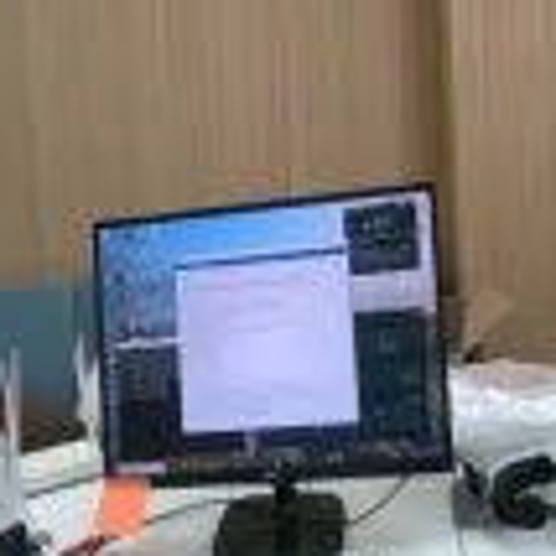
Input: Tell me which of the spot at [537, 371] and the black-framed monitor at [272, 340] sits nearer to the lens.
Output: The black-framed monitor at [272, 340] is nearer the lens.
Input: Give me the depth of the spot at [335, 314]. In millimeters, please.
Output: Estimated at 1077 millimeters.
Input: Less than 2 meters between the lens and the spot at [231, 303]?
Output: Yes
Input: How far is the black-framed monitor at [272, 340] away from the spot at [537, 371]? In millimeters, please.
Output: 505 millimeters
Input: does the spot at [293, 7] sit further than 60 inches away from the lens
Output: Yes
